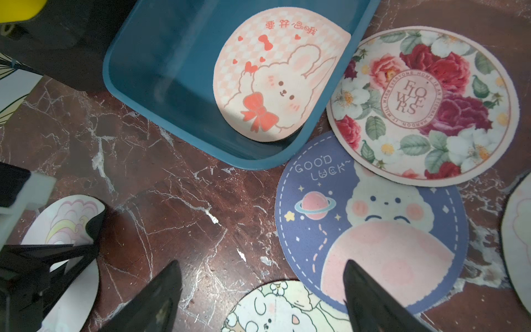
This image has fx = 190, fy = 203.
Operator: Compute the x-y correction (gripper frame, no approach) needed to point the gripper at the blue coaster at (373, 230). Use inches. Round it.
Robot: right 4 in / down 2 in
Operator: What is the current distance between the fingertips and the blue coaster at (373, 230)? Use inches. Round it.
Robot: around 6 in
